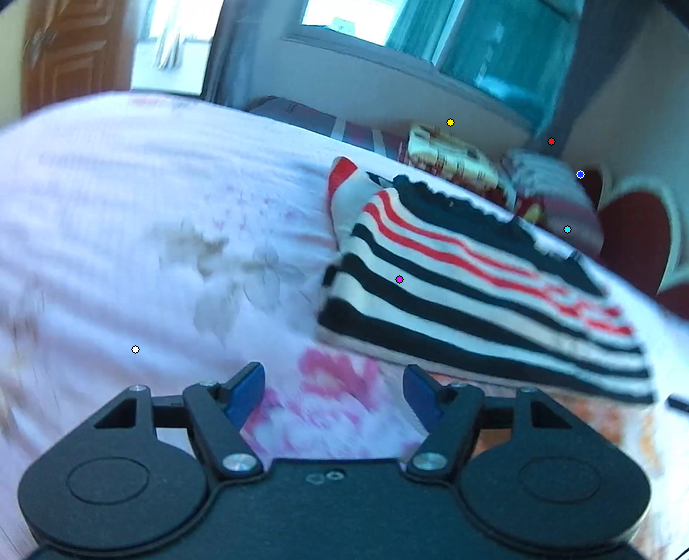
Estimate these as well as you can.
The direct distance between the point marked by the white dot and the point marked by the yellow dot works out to 1.85 metres.
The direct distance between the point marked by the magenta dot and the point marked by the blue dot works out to 2.10 metres.
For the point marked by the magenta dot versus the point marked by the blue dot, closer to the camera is the point marked by the magenta dot.
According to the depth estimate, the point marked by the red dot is 1.51 metres from the camera.
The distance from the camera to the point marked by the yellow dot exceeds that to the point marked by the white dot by 1.44 metres.
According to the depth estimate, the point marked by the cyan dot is 1.18 metres from the camera.
